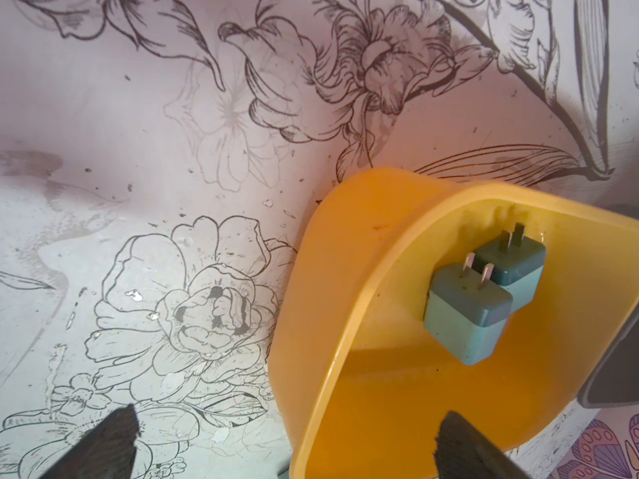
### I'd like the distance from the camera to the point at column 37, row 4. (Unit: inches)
3.7 in or so.

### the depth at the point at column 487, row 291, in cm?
Looks like 21.2 cm.

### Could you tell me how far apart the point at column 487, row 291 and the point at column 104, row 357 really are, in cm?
The distance is about 20.9 cm.

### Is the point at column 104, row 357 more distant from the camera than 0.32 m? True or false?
False.

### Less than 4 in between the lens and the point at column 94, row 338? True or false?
False.

